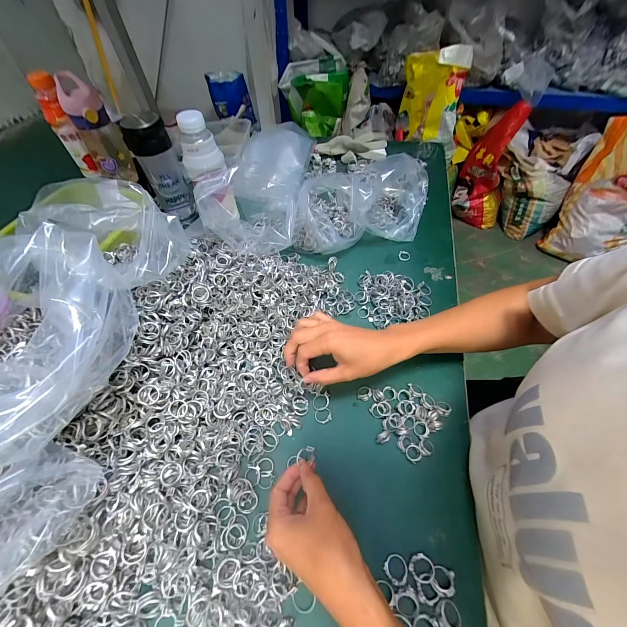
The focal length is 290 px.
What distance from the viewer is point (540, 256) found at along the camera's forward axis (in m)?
1.514

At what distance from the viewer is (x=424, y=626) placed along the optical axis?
0.257 metres

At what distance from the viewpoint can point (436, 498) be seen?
0.315m

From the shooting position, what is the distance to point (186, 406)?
33.7cm

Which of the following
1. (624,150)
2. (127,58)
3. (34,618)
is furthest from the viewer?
(624,150)

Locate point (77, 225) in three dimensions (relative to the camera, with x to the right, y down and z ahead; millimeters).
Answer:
(-292, -109, 357)

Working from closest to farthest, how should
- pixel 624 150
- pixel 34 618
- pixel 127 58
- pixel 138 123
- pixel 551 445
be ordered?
pixel 551 445, pixel 34 618, pixel 138 123, pixel 127 58, pixel 624 150

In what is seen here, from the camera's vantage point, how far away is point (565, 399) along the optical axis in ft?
0.649

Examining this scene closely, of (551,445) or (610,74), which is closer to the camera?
(551,445)

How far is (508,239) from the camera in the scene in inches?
63.82

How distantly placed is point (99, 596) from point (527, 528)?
0.355 metres

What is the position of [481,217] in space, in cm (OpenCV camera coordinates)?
(95.3, -54.7, 163.9)

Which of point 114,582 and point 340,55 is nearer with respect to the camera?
point 114,582

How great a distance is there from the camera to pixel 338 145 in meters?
0.706

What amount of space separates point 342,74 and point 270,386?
1.670 m

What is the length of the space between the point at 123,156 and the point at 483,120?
1691mm

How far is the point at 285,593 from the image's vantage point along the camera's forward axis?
0.874 ft

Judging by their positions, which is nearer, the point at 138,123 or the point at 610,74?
the point at 138,123

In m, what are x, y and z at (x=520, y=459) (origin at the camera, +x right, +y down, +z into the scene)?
(0.151, 0.107, 0.211)

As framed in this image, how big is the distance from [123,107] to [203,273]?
2150mm

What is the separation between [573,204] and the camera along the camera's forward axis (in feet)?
4.603

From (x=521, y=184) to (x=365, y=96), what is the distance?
36.16 inches

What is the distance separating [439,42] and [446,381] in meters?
1.708
